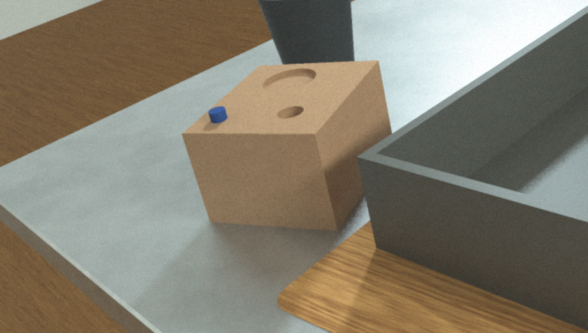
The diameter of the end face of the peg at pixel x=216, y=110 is 11 mm.
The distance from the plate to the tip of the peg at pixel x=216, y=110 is 7 mm.
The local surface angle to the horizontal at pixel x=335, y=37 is 83 deg.
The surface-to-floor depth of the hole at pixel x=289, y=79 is 4 mm.
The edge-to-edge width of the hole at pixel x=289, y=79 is 38 mm.
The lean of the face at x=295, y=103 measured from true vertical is 89 deg.
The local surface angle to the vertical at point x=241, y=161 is 0 deg.
